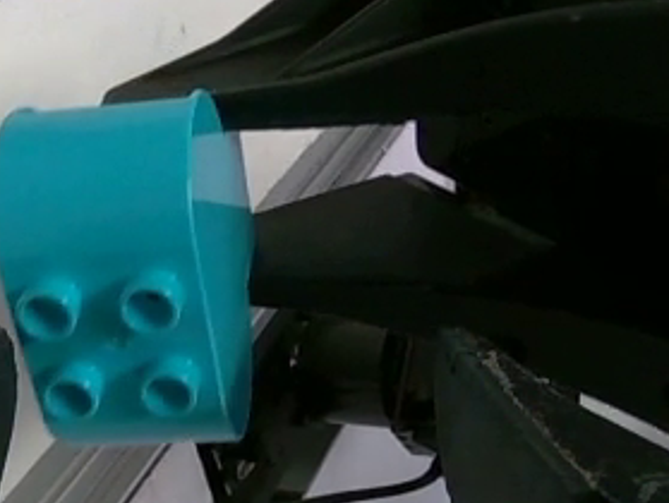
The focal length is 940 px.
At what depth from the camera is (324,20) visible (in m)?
0.20

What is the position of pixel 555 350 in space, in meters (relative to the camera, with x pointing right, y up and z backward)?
(0.042, -0.019, -0.184)

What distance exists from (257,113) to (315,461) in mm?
414

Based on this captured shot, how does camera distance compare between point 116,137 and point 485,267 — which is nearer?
point 116,137

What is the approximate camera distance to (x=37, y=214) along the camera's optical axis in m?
0.14

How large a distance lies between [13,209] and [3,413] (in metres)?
0.03

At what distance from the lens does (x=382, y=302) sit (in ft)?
0.63

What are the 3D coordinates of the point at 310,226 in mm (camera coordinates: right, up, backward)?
(-6, 6, -212)

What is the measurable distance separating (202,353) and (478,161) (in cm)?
9.6

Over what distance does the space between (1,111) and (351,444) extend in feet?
1.17

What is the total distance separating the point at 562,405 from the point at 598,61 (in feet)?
0.22

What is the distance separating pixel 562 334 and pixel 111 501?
261 millimetres

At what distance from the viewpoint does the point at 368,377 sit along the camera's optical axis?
489mm

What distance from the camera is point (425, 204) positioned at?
218 mm

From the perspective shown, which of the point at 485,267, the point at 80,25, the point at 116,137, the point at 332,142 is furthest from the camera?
the point at 332,142

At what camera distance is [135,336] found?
145 mm

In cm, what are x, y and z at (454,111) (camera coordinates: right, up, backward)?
(2.1, 2.5, -16.8)

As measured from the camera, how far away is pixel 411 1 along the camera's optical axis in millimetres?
188

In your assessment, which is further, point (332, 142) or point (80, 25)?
point (332, 142)

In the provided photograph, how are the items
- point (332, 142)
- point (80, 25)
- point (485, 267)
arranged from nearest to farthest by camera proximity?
point (485, 267), point (80, 25), point (332, 142)

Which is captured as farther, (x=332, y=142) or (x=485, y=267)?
(x=332, y=142)

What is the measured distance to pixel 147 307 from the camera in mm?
143

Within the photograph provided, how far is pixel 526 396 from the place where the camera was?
0.369ft
